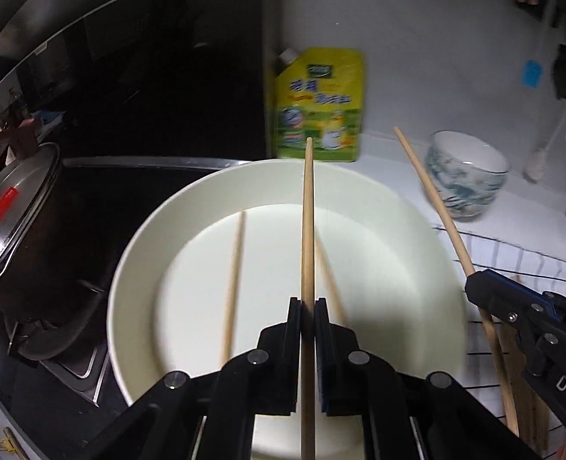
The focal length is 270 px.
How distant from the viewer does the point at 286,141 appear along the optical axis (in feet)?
1.278

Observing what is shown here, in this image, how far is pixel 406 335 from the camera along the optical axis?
20.9 centimetres

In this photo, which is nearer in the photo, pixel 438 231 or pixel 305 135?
pixel 438 231

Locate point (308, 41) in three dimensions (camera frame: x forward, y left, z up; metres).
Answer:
(0.301, -0.029, 0.263)

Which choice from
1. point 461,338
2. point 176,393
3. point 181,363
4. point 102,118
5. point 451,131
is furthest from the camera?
point 102,118

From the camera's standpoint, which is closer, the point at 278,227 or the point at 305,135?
the point at 278,227

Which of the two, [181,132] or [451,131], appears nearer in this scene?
[451,131]

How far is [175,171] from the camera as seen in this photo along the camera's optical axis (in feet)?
1.309

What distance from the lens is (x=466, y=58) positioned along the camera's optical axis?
24.8 cm

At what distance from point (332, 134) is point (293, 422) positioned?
362 mm

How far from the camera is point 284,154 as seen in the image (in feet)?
1.321

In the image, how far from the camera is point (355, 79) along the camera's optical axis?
0.322 metres

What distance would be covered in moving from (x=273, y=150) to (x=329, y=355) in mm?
352

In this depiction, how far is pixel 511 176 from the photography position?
348mm

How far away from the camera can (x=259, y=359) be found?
2.96 inches

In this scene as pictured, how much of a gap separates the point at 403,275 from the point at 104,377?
1.110 ft

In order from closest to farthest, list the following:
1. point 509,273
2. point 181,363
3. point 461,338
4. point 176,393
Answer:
1. point 176,393
2. point 461,338
3. point 181,363
4. point 509,273

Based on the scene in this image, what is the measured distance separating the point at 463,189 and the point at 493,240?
3.46 inches

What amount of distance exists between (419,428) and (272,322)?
0.177m

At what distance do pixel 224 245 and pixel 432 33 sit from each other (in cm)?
38.3

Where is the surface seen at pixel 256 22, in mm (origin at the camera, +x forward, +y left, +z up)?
(227, 35, 230)

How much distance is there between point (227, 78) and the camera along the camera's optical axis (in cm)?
28.9

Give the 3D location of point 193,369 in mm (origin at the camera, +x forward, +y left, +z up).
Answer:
(196, 79, -117)
